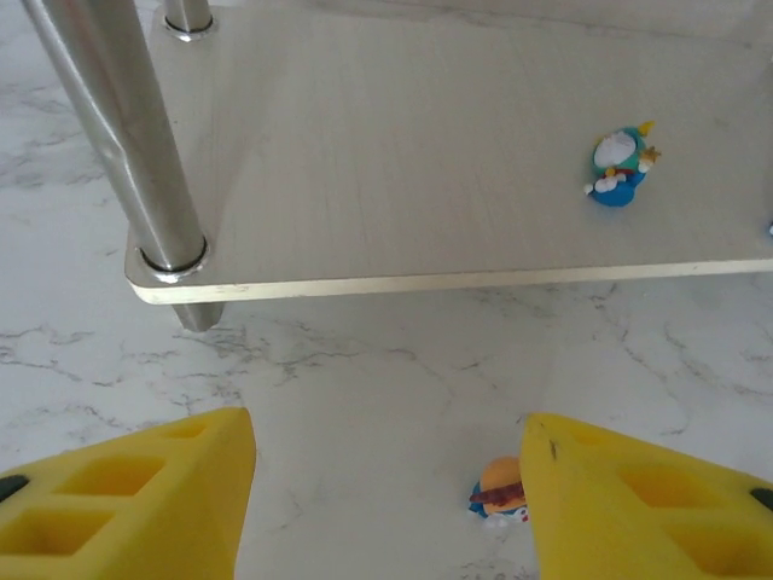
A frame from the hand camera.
Relative to the teal-topped figurine, is a leftward gripper move in the camera view a move away from or toward it? Answer: away from
Would pulling the teal-topped figurine to the left bring it closer to the centre of the photo? Answer: yes
